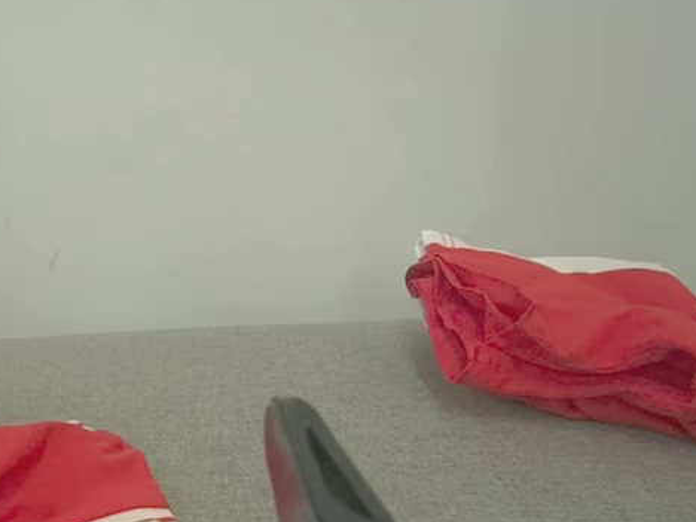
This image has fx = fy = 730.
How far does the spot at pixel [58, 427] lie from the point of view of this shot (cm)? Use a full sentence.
The depth of the spot at pixel [58, 427] is 26.8cm.
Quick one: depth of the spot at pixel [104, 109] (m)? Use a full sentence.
Relative to the camera, the spot at pixel [104, 109] sits at a depth of 0.557m.
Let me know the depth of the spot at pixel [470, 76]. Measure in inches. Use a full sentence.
The spot at pixel [470, 76] sits 23.9in from the camera.
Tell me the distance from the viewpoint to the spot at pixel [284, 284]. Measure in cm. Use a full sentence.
Along the camera's viewing axis, the spot at pixel [284, 284] is 62.6cm out.
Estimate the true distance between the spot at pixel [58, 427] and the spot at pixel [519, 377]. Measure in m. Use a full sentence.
The spot at pixel [519, 377] lies at a distance from the spot at pixel [58, 427] of about 0.208m.
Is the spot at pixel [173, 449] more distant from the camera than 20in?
No
